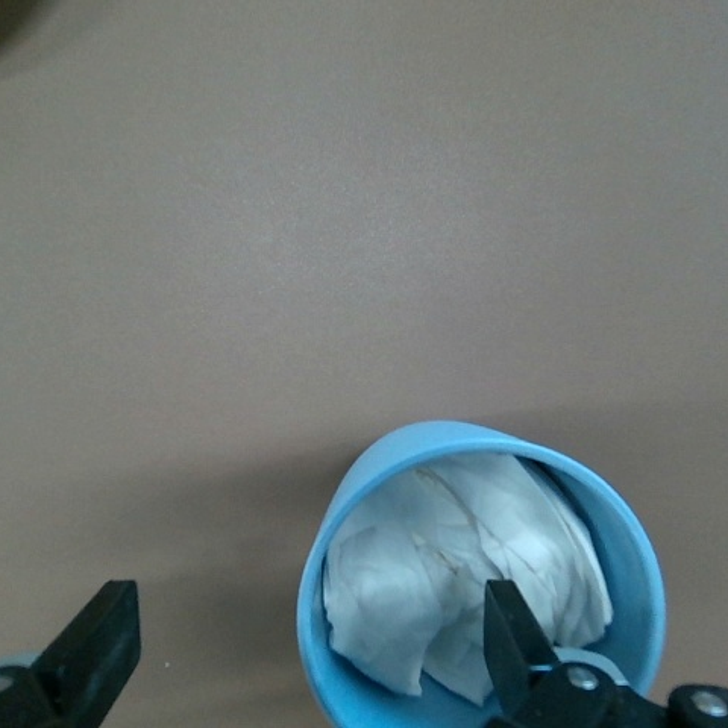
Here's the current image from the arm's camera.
Operator: Where is the matte light-blue cup left-right relative to the gripper fingers, and how far?
Robot: right 11 millimeters
Operator: The matte light-blue cup: does the gripper go up or down in its camera picture to point straight at it?
Robot: down
Operator: Range to the matte light-blue cup?
Robot: 140 millimeters
